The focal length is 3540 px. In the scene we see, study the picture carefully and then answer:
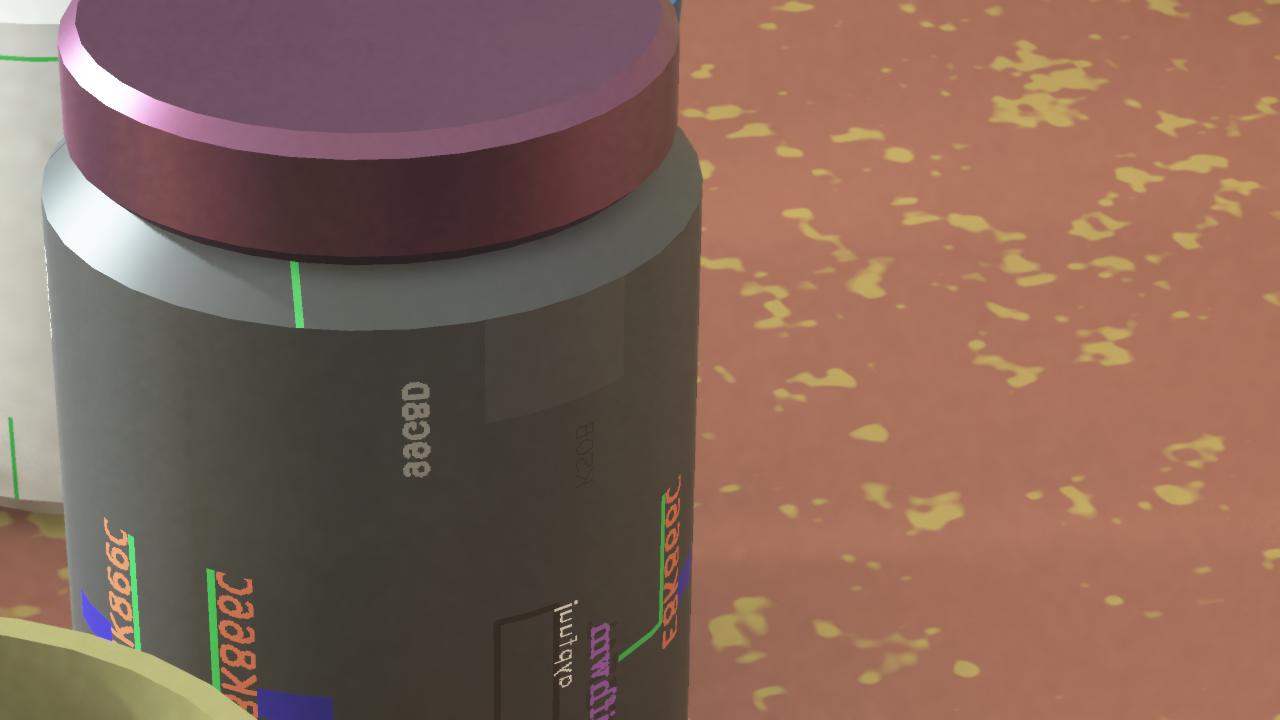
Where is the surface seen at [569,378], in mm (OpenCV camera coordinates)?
(-7, 2, 374)

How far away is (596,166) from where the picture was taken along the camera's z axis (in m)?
0.369

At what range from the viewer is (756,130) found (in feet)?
2.246

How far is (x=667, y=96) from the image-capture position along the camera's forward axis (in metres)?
0.380

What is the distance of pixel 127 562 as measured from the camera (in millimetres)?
389

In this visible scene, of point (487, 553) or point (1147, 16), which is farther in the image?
point (1147, 16)

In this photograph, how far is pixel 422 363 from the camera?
365 mm

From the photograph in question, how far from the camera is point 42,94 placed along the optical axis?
515 mm

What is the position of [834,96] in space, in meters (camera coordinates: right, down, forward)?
(0.038, -0.052, 0.699)

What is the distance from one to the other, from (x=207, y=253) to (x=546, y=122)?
0.125 ft

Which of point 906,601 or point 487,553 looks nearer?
point 487,553

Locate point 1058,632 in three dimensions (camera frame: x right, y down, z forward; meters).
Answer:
(0.063, 0.041, 0.533)

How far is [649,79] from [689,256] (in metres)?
0.024

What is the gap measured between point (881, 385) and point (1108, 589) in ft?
0.230

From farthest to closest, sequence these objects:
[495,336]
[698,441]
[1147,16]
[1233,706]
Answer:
[1147,16] > [698,441] > [1233,706] > [495,336]

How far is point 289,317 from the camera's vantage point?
0.363 meters

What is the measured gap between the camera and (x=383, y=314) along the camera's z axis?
0.363 metres

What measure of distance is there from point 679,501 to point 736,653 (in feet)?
0.419

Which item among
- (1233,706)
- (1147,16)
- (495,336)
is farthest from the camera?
(1147,16)

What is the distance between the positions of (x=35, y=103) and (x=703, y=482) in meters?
0.125

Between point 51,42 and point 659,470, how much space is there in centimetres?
15.8

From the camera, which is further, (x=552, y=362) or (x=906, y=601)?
(x=906, y=601)

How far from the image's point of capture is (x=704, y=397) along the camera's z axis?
59.3 cm
